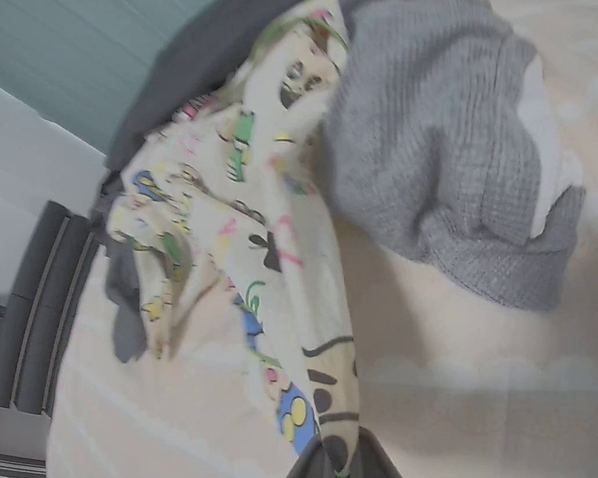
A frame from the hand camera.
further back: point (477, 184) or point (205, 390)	point (205, 390)
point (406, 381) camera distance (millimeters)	128
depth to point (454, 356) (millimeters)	120
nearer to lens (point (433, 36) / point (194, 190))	point (433, 36)
